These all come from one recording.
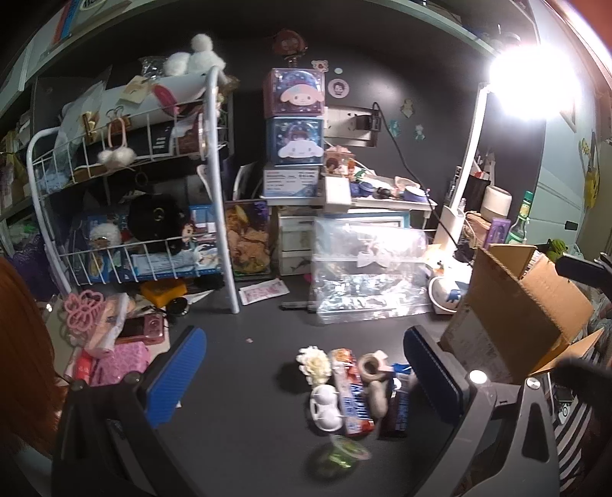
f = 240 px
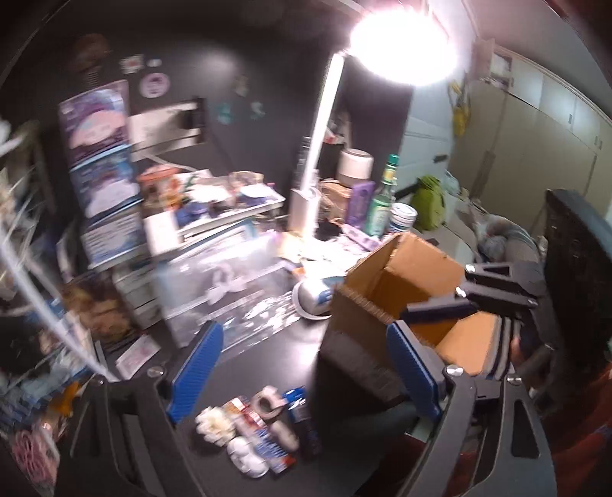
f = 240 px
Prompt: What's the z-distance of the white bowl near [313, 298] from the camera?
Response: Approximately 0.387 m.

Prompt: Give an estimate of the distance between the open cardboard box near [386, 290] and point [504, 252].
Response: Roughly 1.337 m.

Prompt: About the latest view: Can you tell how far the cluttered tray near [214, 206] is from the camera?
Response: 0.352 m or so.

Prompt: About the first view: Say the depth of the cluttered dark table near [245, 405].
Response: It's about 0.236 m away.

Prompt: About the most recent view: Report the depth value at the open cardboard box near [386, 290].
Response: It's about 0.382 m away.

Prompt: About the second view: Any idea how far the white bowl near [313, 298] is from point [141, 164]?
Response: 0.413 m

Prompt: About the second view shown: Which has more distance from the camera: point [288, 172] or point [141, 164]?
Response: Point [288, 172] is the more distant one.

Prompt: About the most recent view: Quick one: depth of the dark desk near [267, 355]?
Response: Its depth is about 0.347 m.

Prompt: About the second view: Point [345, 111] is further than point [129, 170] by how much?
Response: I'd say 0.350 m.

